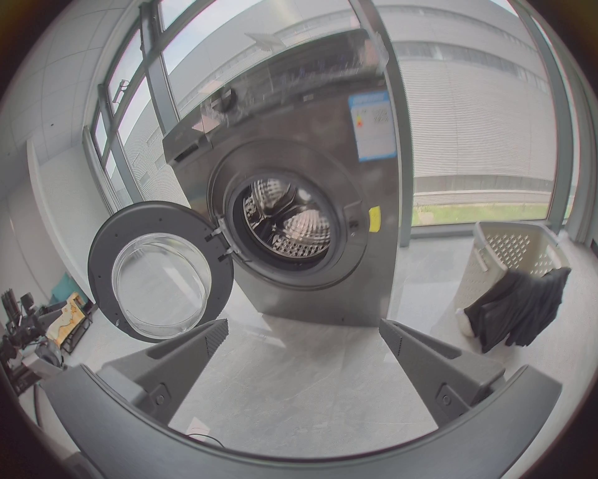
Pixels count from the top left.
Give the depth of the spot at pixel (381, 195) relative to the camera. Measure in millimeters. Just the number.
285
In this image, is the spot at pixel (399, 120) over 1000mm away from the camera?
No.
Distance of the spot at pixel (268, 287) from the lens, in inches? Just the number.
23.1
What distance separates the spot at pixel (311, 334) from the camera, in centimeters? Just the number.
62.0
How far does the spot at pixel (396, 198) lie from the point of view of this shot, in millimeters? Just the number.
278
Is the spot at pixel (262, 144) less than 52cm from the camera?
Yes.
